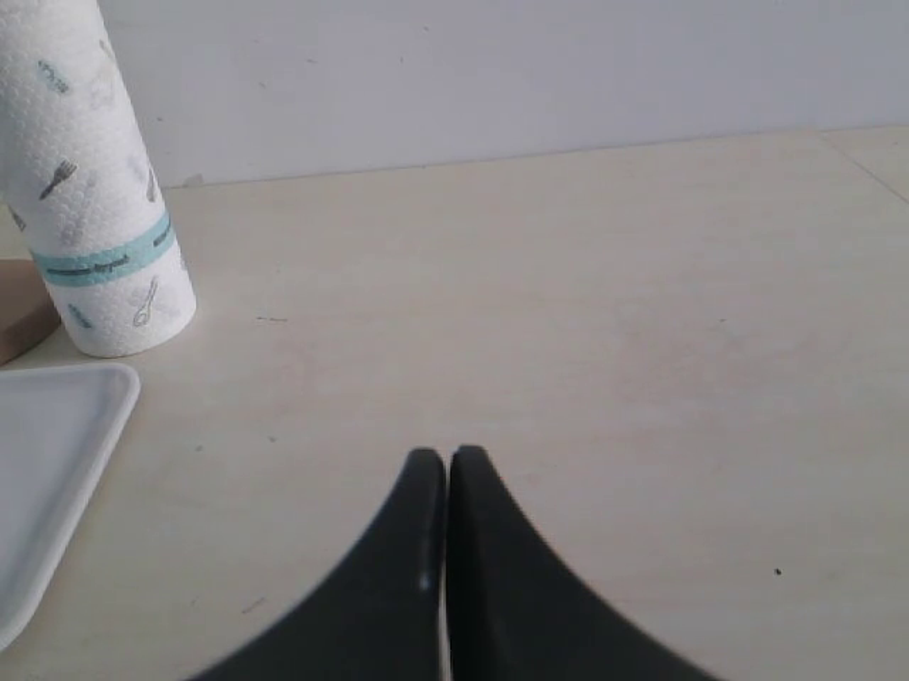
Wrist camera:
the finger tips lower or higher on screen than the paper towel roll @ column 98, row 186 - lower
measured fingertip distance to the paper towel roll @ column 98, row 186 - 35 centimetres
